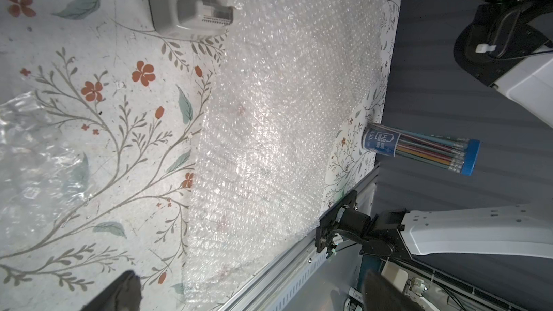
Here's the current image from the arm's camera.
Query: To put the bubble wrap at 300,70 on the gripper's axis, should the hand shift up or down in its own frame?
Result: It's up.
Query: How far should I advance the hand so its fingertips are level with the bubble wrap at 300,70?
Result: Around 26.3 cm to go.
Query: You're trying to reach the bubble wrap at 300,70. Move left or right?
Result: I'd say right.
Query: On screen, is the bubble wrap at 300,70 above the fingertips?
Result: Yes.
